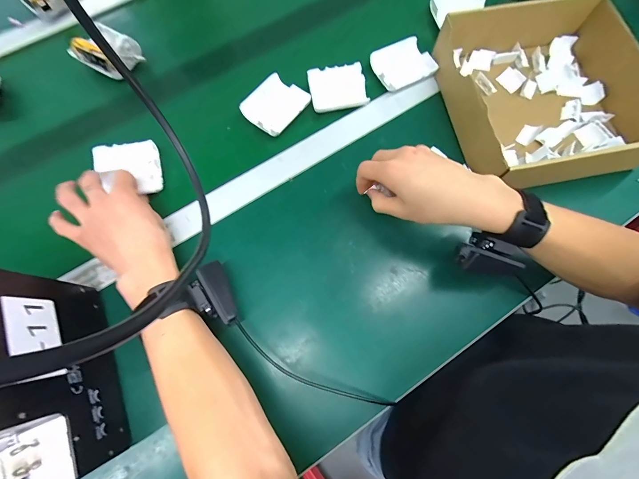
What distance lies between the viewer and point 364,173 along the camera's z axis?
1.143 ft

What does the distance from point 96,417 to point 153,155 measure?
0.301m

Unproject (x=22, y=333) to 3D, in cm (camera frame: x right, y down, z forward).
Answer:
(-24.4, 7.7, 25.6)

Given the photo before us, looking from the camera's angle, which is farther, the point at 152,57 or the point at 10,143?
the point at 152,57

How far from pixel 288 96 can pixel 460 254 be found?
0.312 metres

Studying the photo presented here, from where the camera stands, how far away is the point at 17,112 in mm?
480

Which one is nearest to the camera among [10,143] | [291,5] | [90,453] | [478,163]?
[90,453]

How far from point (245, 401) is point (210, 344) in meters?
0.064

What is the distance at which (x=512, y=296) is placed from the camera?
378 mm

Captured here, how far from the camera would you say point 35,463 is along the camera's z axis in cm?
25.7

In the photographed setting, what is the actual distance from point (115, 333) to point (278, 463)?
206 mm

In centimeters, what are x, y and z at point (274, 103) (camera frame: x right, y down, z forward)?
(-6.3, -19.2, 43.8)

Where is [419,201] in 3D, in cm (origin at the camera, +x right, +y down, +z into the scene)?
(10.0, -3.8, 31.1)

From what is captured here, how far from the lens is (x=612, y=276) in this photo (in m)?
0.302

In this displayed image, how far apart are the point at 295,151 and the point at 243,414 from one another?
0.327 metres

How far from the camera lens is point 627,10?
0.569 meters

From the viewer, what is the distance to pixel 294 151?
1.445 feet

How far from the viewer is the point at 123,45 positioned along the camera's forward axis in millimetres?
457

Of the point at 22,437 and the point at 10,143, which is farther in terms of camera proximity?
the point at 10,143

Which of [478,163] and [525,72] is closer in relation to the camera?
[478,163]

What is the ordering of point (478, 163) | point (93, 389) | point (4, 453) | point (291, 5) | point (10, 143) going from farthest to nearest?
1. point (291, 5)
2. point (10, 143)
3. point (478, 163)
4. point (93, 389)
5. point (4, 453)

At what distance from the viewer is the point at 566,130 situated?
434 mm

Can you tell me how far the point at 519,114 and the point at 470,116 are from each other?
137 millimetres
